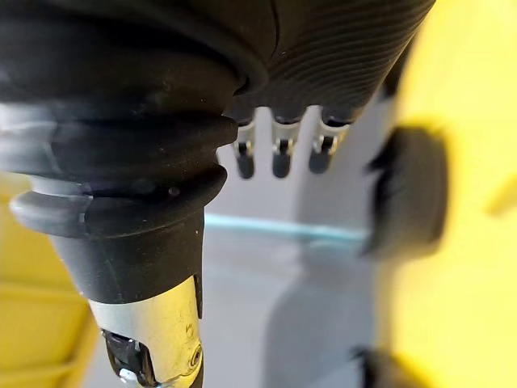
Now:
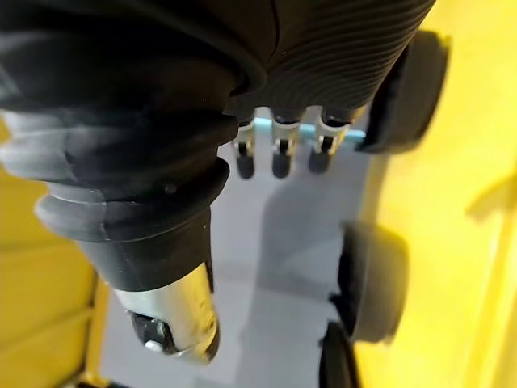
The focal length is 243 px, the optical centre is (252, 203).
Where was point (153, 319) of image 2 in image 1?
on the gripper
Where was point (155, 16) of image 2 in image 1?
on the gripper
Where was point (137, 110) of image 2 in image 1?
on the gripper
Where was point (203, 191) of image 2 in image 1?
on the gripper
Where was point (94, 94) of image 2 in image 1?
on the gripper
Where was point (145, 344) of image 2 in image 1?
on the gripper
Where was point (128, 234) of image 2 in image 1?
on the gripper
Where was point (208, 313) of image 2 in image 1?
on the gripper
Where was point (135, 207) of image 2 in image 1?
on the gripper
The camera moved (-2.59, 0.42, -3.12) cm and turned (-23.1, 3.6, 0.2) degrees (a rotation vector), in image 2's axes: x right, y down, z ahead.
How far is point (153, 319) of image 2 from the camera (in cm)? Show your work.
In image 1: it moves with the camera, so can't triangulate
Depth ≈ 8.0 cm
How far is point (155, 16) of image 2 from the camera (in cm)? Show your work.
In image 1: it moves with the camera, so can't triangulate
Depth ≈ 4.0 cm
